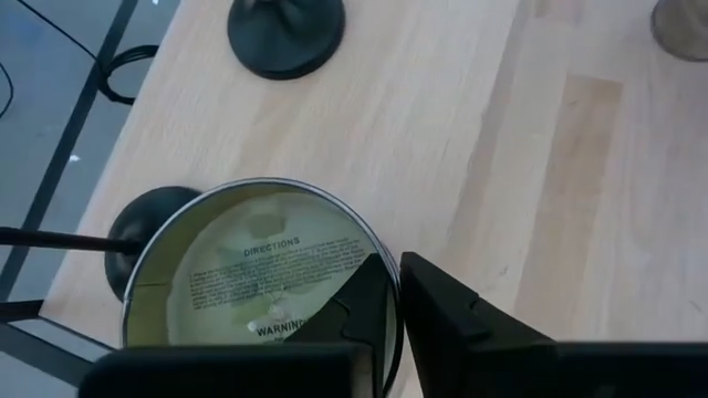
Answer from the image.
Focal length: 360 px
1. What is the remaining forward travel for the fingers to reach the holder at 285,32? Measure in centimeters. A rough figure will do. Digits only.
11
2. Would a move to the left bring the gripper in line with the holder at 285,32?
Yes.
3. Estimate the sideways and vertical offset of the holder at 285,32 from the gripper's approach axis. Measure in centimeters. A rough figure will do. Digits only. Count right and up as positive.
[-5, 8]
